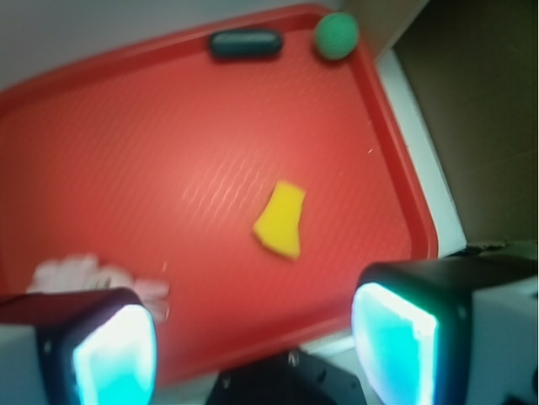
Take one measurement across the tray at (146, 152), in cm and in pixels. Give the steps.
Actual size ≈ 30.2 cm
Opposite edges: (149, 41), (248, 360)
Apparent size = sqrt((248 - 149)^2 + (360 - 41)^2) = 334 px
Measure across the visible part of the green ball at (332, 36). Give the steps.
Actual size ≈ 4.0 cm
Opposite edges: (315, 36), (358, 36)
Apparent size = 358 - 315 = 43 px
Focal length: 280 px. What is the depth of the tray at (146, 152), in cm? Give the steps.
Depth = focal length * actual size / apparent size = 280 * 30.2 / 334 = 25.3 cm
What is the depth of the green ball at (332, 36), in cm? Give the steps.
Depth = focal length * actual size / apparent size = 280 * 4.0 / 43 = 26.0 cm
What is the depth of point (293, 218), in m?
0.227
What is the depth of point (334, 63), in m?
0.274
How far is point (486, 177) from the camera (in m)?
0.229
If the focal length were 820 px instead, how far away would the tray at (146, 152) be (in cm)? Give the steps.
Depth = focal length * actual size / apparent size = 820 * 30.2 / 334 = 74.1 cm
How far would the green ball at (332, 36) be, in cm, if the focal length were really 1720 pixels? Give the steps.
Depth = focal length * actual size / apparent size = 1720 * 4.0 / 43 = 160.0 cm
